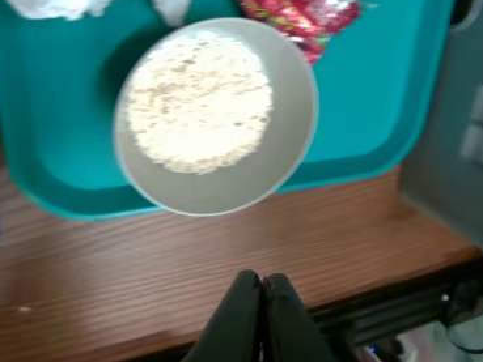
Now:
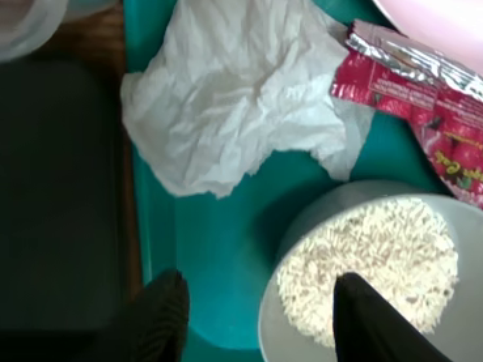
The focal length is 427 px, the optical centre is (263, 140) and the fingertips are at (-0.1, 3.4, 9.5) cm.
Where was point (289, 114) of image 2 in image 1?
out of view
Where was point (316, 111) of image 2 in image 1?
out of view
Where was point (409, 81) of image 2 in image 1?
out of view
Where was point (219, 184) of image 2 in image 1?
[68, 10]
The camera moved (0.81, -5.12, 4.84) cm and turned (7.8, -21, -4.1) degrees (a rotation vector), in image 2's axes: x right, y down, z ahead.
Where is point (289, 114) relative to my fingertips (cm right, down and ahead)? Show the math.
Match in image 1: out of view, so can't triangulate
Depth ≈ 16.1 cm
Right of the camera = (x − centre x) × depth ÷ focal length = (289 − 263) × 16.1 ÷ 427 = 1.0 cm
Down from the camera = (y − centre y) × depth ÷ focal length = (114 − 140) × 16.1 ÷ 427 = -1.0 cm
From the fingertips = (right, down, depth) − fingertips = (1.0, -1.0, 16.1) − (-0.1, 3.4, 9.5) = (1.1, -4.4, 6.6) cm
Between the fingers? no
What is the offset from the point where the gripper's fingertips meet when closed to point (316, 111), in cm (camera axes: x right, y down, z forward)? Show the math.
Match in image 1: out of view, so can't triangulate
Depth ≈ 16.3 cm
Right of the camera = (x − centre x) × depth ÷ focal length = (316 − 263) × 16.3 ÷ 427 = 2.0 cm
Down from the camera = (y − centre y) × depth ÷ focal length = (111 − 140) × 16.3 ÷ 427 = -1.1 cm
From the fingertips = (right, down, depth) − fingertips = (2.0, -1.1, 16.3) − (-0.1, 3.4, 9.5) = (2.1, -4.5, 6.8) cm
Between the fingers? no
